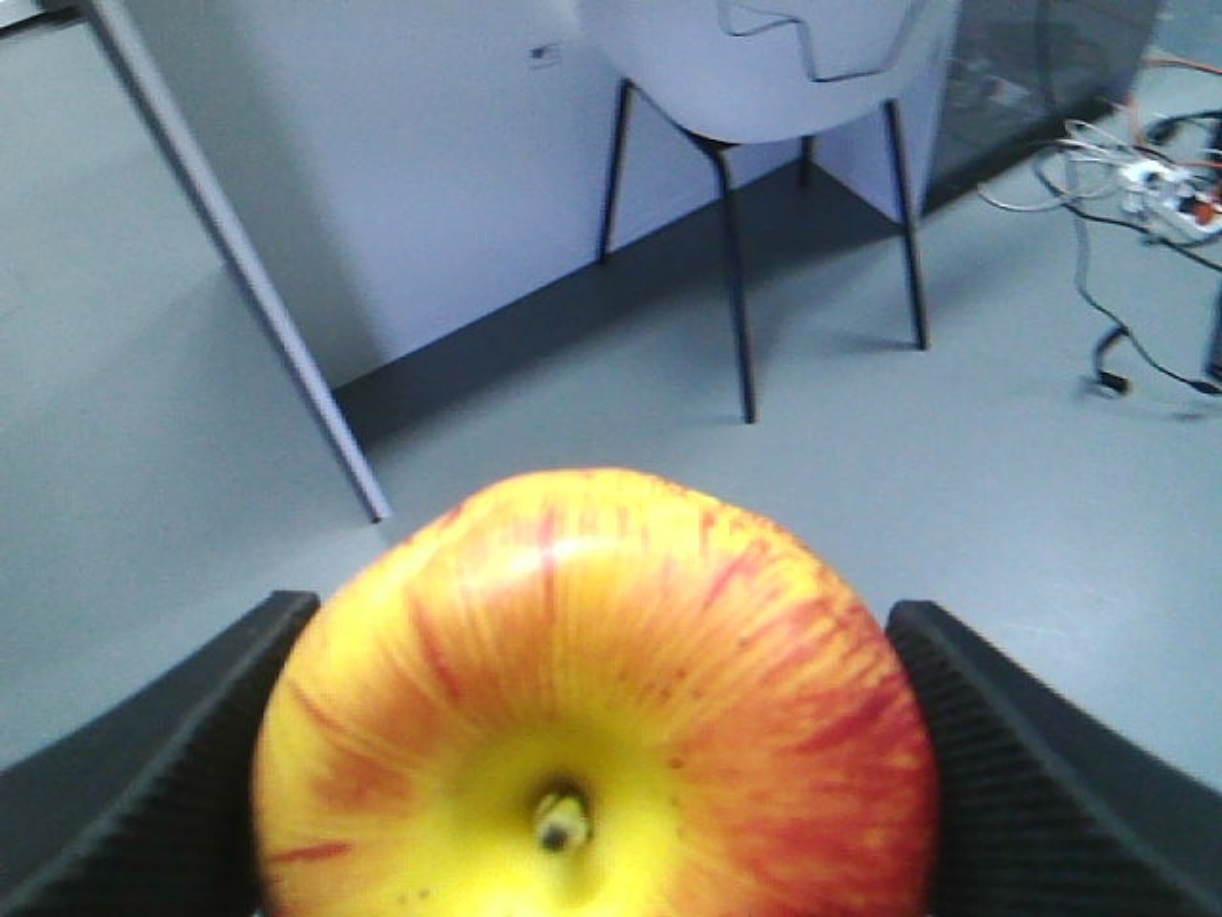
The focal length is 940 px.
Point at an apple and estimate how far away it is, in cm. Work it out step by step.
Location: (594, 707)
Opposite edges: (273, 692), (911, 692)
Apparent size = 911 - 273 = 638 px
Physical size: about 6.5 cm
Depth = focal length * physical size / apparent size = 940 * 6.5 / 638 = 9.6 cm
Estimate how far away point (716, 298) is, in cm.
180.8
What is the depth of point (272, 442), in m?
1.678
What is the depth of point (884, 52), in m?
1.233
